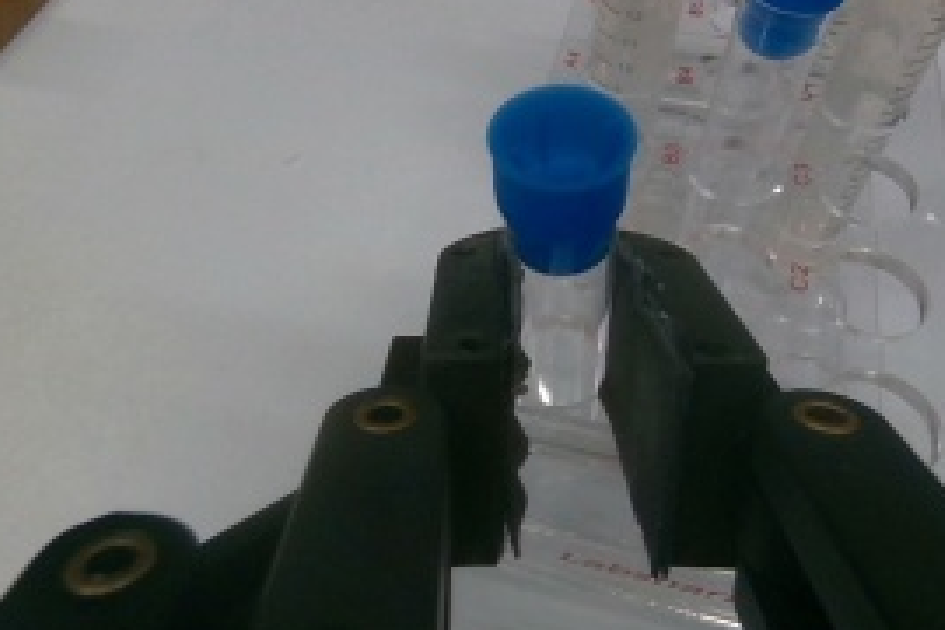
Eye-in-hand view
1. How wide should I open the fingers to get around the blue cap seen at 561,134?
1.3 cm.
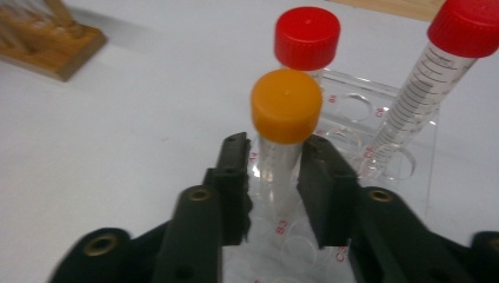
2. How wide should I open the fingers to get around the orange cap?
1.6 cm.
